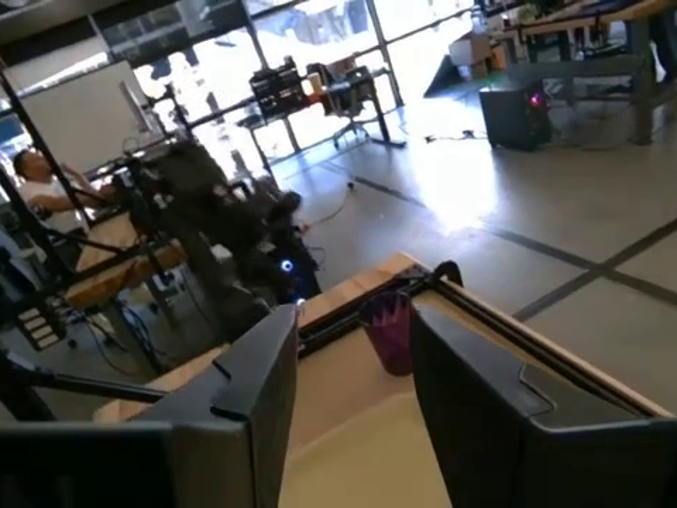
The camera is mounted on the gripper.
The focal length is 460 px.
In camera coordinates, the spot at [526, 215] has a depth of 1.98 m.
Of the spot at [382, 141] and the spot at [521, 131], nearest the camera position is the spot at [521, 131].
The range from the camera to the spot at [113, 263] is 1.35 m.
